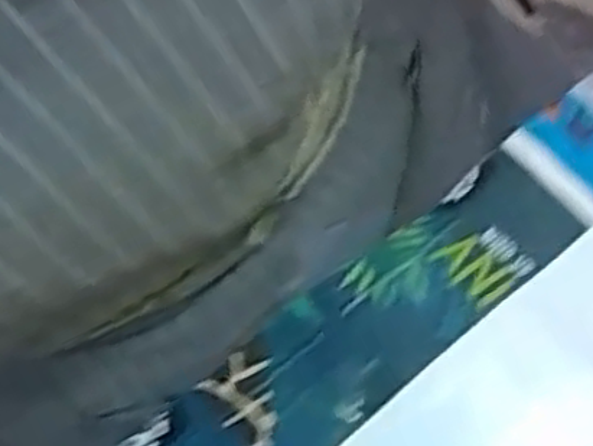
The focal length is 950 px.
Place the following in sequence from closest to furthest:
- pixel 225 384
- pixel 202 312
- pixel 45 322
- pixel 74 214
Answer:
pixel 74 214 → pixel 45 322 → pixel 225 384 → pixel 202 312

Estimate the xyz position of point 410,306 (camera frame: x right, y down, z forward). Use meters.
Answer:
(0.039, 0.029, 0.326)

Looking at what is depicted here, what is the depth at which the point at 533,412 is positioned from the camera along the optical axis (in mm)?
308

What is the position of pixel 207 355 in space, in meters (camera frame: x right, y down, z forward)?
(-0.036, 0.053, 0.386)

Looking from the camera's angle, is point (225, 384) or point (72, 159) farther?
point (225, 384)

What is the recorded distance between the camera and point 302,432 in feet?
1.03

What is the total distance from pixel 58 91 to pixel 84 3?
24 millimetres

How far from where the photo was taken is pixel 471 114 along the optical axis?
43.2 centimetres

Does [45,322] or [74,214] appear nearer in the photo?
[74,214]

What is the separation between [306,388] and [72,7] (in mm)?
149

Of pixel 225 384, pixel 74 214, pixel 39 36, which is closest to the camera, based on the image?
pixel 39 36

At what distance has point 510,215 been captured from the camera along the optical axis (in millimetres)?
339

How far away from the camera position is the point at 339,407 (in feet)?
1.04

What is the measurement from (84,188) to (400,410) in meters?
0.13

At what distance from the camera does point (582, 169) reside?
1.120 feet

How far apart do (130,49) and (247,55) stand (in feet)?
0.10

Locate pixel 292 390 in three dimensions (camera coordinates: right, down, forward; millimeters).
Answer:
(-1, 56, 320)

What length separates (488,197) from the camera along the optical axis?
1.121ft

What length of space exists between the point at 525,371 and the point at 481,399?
17mm

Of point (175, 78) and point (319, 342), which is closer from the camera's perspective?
point (175, 78)

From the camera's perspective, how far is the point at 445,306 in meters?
0.33

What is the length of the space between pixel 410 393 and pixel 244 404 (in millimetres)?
55

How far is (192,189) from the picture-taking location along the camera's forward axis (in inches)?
10.79
